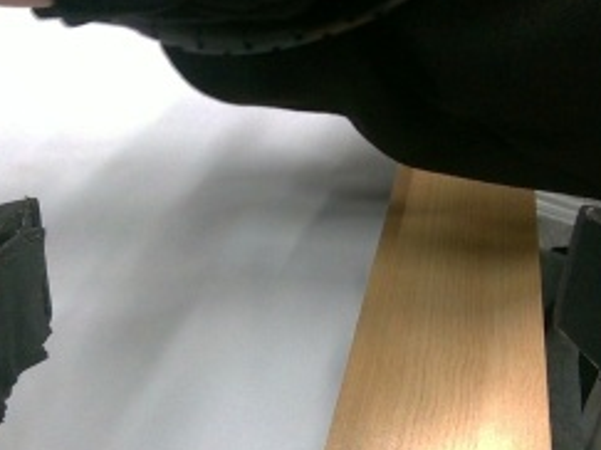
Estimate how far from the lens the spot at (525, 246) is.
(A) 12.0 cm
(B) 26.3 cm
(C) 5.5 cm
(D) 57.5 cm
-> B
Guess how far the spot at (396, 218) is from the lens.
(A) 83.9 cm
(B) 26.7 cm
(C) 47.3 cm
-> B
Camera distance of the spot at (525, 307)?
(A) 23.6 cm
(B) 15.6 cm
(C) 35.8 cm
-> A
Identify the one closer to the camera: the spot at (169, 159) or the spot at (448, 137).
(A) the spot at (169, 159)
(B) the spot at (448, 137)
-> B
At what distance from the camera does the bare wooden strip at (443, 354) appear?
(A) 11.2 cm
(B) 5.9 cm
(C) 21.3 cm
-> C
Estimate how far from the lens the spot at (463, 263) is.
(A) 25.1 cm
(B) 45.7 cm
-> A
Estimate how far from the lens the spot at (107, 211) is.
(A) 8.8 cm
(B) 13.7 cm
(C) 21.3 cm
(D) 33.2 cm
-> C
